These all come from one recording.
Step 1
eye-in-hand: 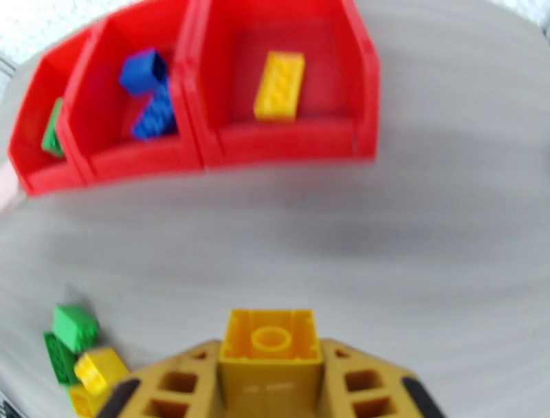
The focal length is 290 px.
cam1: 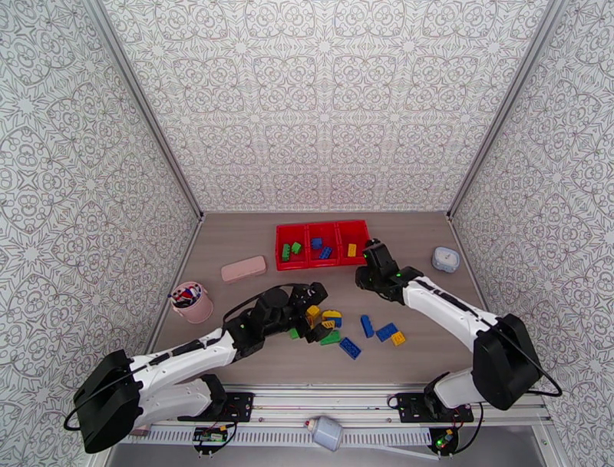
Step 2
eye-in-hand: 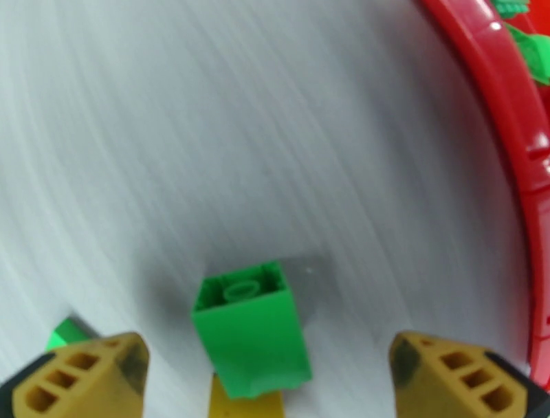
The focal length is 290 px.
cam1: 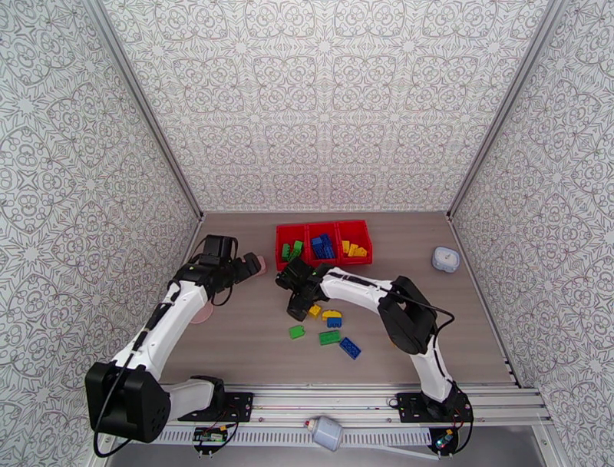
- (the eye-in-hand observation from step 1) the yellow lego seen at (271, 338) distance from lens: 3.6 inches
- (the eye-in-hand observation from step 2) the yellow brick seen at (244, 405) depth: 3.8 inches
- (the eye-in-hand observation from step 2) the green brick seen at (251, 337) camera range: 3.3 inches
